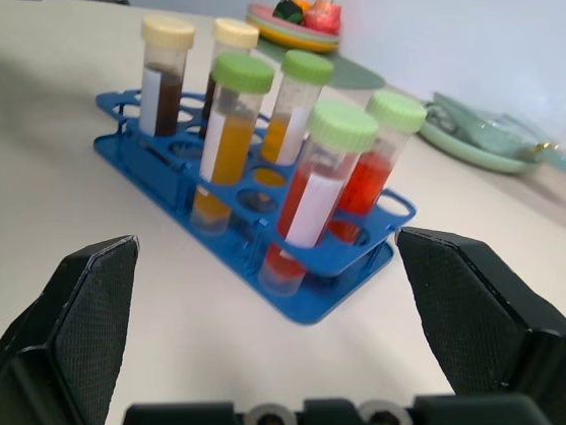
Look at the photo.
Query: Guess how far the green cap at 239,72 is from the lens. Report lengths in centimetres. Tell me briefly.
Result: I'd estimate 21.3 cm.
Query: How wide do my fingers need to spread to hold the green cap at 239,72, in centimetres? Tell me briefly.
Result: About 3.2 cm.
